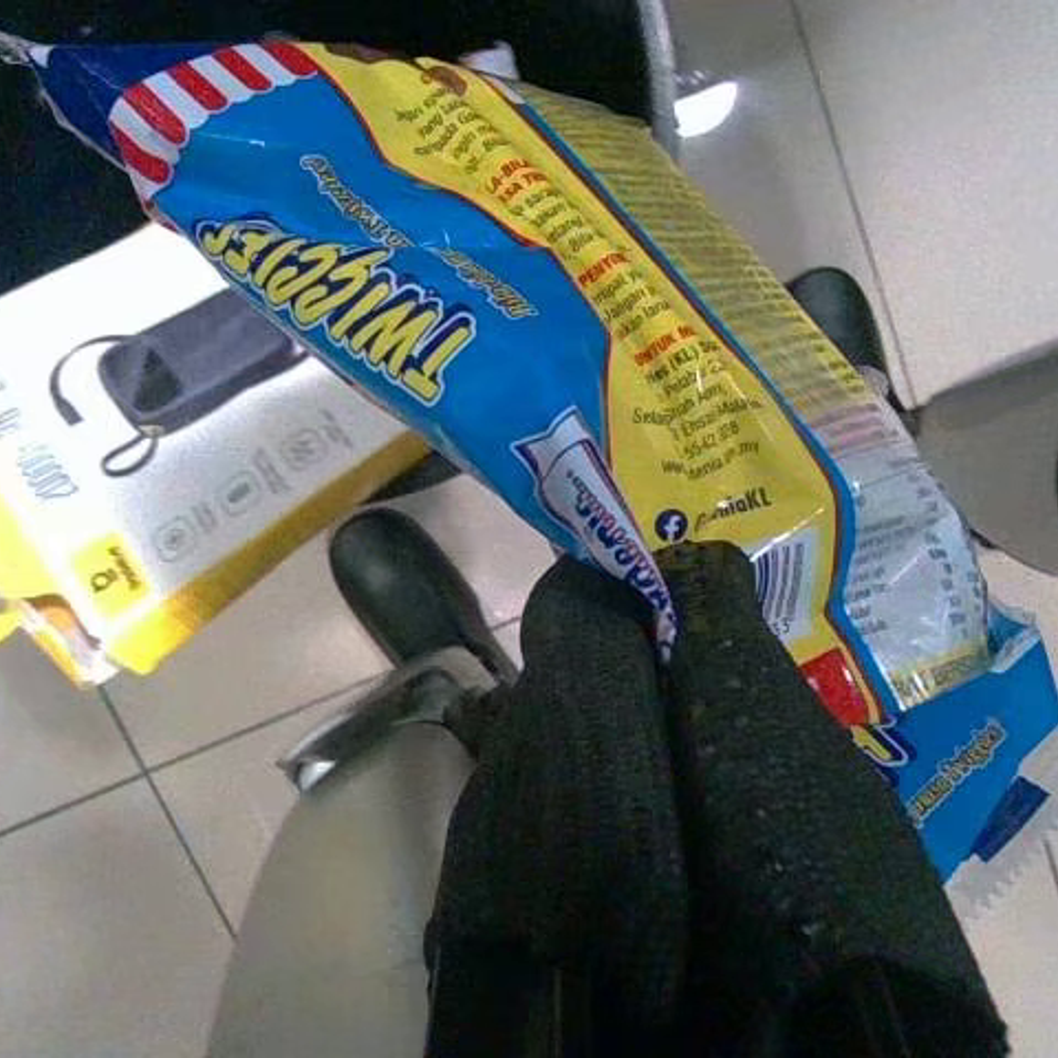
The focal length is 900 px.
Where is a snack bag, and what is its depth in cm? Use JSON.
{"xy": [483, 243], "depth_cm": 11.2}
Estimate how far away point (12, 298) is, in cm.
24.6
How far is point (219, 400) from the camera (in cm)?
26.2
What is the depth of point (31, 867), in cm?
58.5
